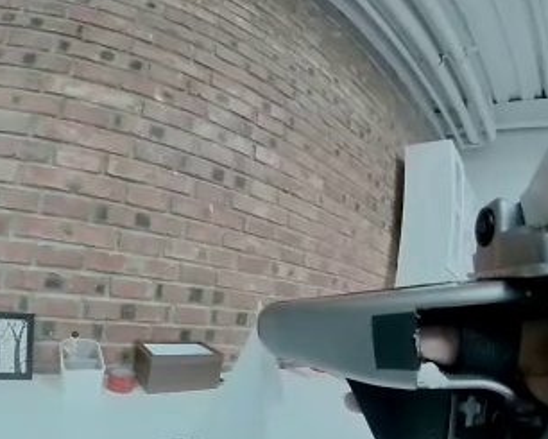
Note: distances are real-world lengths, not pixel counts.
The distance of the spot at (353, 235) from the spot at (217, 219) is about seventy centimetres.
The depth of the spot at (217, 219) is seventy-seven centimetres.
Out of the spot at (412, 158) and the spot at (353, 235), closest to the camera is the spot at (353, 235).
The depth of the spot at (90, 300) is fifty centimetres.
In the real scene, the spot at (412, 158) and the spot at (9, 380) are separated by one hundred ninety-two centimetres, point to point.
